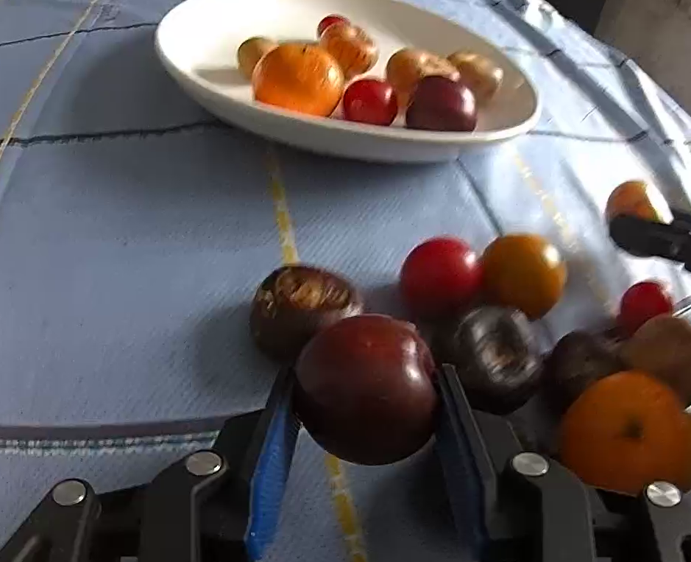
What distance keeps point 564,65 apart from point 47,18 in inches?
21.46

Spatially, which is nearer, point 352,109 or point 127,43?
point 352,109

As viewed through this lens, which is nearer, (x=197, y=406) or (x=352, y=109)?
(x=197, y=406)

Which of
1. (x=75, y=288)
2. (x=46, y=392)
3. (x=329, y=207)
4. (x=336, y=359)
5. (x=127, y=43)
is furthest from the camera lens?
(x=127, y=43)

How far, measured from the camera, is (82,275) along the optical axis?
6.39 inches

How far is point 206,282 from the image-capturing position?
0.569 feet

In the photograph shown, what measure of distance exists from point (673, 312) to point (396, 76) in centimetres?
20.2

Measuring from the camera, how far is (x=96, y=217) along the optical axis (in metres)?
0.181

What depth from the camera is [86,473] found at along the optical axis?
0.118 meters

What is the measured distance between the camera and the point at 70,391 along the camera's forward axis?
13.4cm

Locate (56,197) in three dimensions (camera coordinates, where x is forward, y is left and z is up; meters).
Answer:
(0.184, 0.140, 0.039)

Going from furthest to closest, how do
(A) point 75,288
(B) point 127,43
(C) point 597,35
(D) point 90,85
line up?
(C) point 597,35, (B) point 127,43, (D) point 90,85, (A) point 75,288

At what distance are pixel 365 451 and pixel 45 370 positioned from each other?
11.8 centimetres

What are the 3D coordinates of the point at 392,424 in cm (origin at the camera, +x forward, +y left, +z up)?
(9.9, -1.1, -3.3)

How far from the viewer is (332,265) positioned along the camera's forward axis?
19.1 centimetres

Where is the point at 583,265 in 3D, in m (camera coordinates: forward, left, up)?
(0.224, -0.130, 0.008)

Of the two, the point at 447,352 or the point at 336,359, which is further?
the point at 447,352

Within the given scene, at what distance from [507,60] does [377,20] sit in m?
0.122

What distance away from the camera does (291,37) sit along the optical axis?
1.033 feet

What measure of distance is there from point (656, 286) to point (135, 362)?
232 mm

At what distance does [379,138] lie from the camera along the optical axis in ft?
0.628

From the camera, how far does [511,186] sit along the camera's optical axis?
0.254 metres

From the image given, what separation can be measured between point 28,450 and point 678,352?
24.5cm
